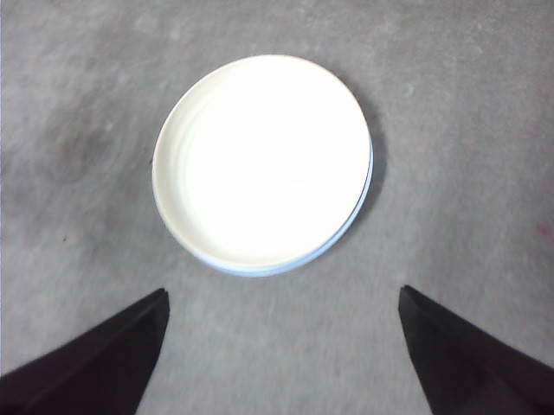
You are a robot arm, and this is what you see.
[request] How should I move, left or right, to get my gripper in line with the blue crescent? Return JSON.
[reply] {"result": "right"}
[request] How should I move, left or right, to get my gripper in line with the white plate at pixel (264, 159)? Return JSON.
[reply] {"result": "left"}
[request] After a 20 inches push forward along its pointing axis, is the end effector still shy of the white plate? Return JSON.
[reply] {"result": false}
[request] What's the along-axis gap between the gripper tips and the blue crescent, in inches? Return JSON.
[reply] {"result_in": 7.4}
